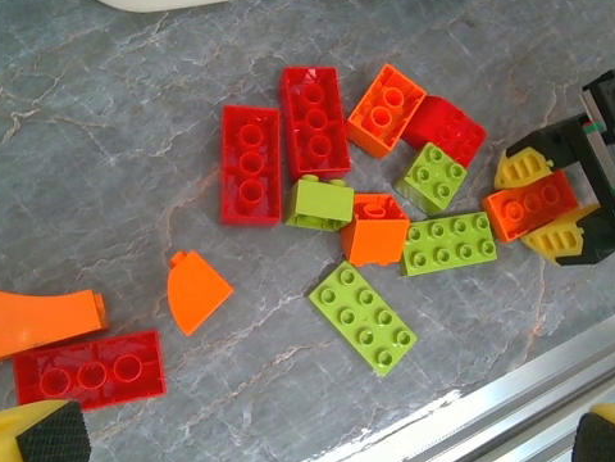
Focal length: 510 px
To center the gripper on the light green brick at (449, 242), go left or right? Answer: Right
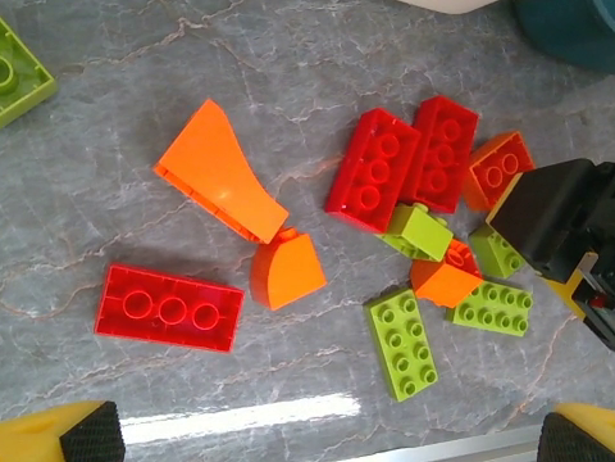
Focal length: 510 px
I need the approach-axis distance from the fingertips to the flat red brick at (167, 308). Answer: Roughly 13.0 centimeters
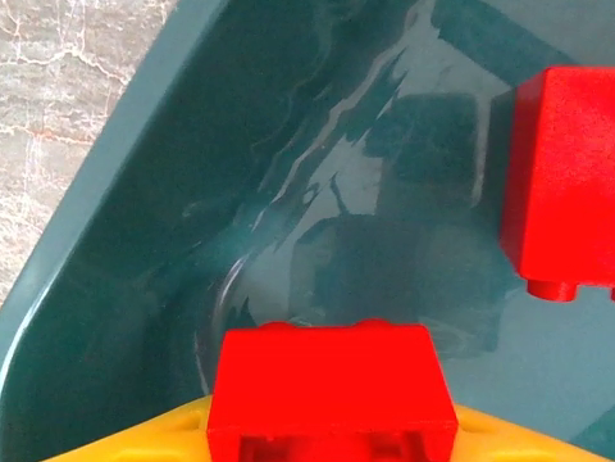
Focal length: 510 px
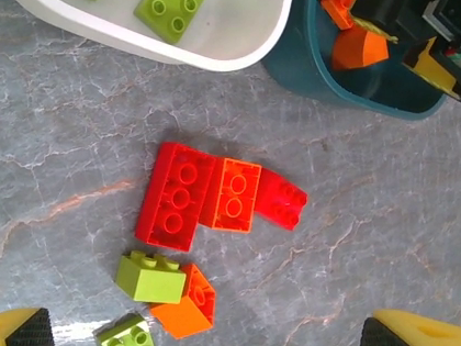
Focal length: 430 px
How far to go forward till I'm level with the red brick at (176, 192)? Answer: Roughly 17.1 centimeters
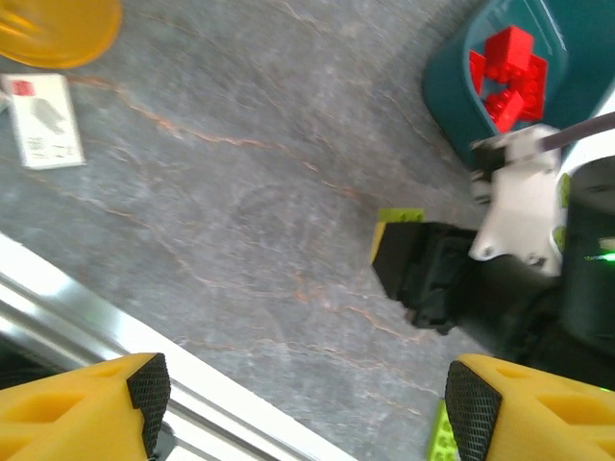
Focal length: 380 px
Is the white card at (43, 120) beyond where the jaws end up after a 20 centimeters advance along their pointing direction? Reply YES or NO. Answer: NO
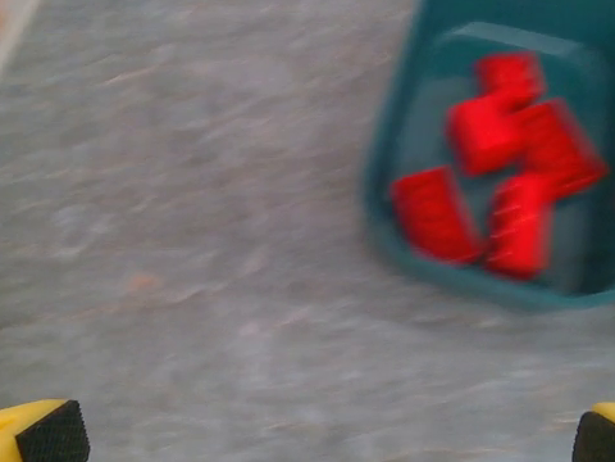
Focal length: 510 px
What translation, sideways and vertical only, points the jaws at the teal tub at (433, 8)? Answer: 7.3 centimeters right and 6.5 centimeters up
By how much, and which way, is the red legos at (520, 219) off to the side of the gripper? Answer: 11.6 centimeters right
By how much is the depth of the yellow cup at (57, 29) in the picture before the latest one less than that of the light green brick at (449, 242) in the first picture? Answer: 11.5 centimeters
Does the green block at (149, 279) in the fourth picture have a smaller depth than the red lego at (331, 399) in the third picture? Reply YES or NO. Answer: NO
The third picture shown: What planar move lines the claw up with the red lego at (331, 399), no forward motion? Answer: 0.0 centimeters right and 2.2 centimeters up
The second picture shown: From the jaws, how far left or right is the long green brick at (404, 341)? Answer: 4.4 centimeters right
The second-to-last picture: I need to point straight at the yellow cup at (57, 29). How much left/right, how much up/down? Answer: 13.3 centimeters left and 8.2 centimeters up
